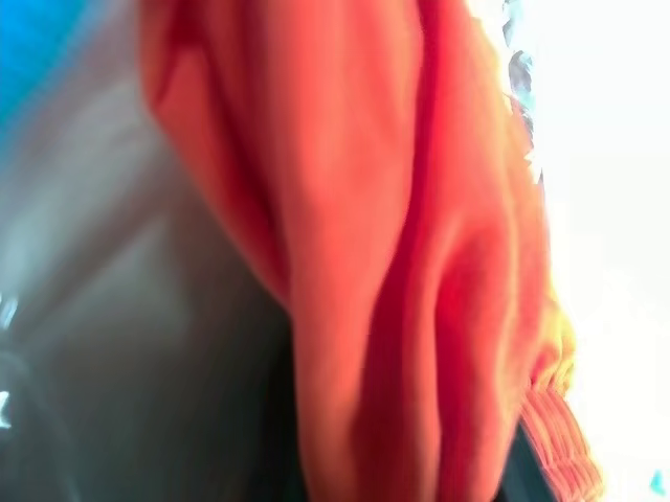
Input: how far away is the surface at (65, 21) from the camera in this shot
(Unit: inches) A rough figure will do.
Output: Along the camera's viewing axis, the surface at (65, 21) is 2 inches out.
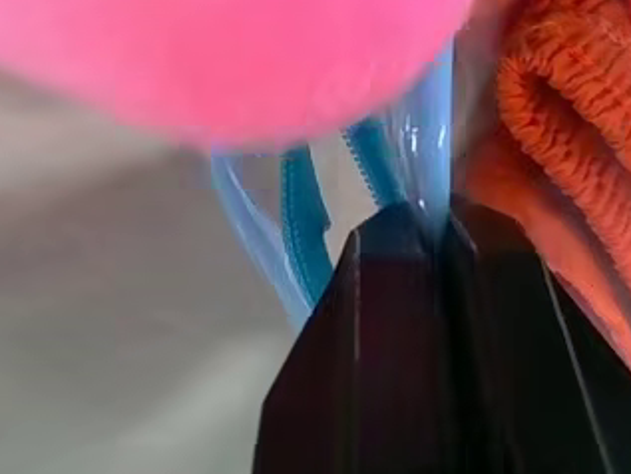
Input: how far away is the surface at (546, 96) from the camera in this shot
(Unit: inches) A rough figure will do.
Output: Along the camera's viewing axis, the surface at (546, 96) is 4 inches out.
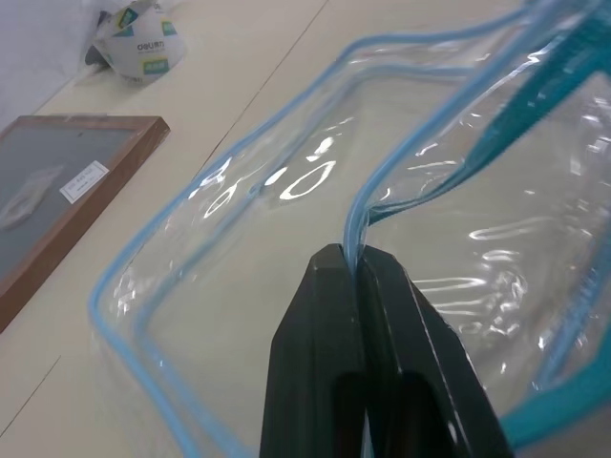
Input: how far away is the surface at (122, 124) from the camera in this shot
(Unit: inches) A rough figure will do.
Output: Along the camera's viewing axis, the surface at (122, 124) is 14 inches out.
